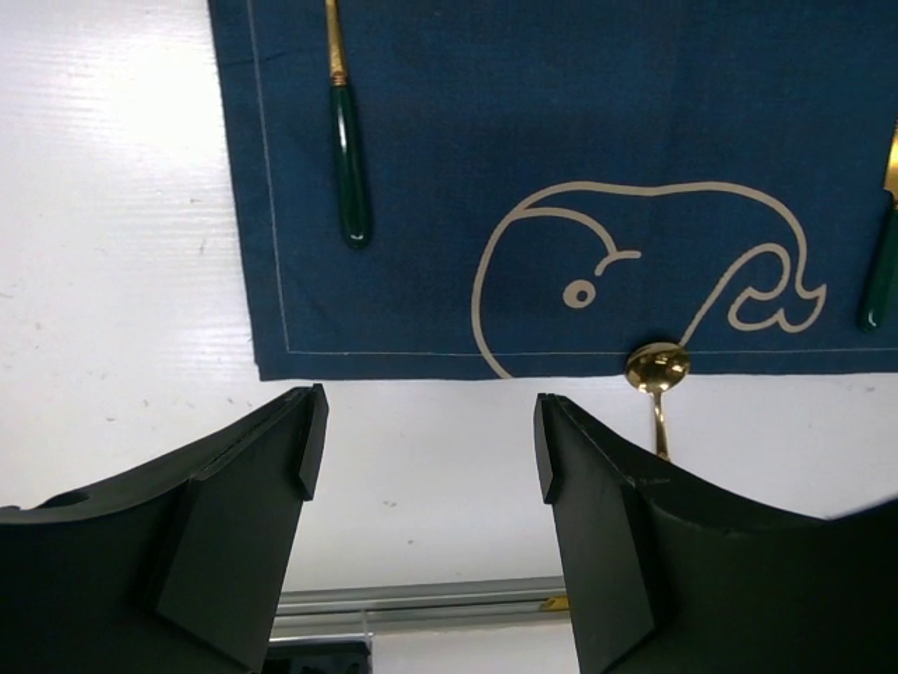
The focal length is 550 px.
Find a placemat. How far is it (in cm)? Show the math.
Pixel: (604, 176)
Edges: (235, 189), (881, 189)
Apparent span = 881 - 235 = 646 px
Physical span: about 37.2 cm
Depth = focal length * physical span / apparent span = 550 * 37.2 / 646 = 31.7 cm
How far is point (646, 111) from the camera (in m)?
0.293
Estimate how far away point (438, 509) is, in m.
0.400
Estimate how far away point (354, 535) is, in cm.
40.4
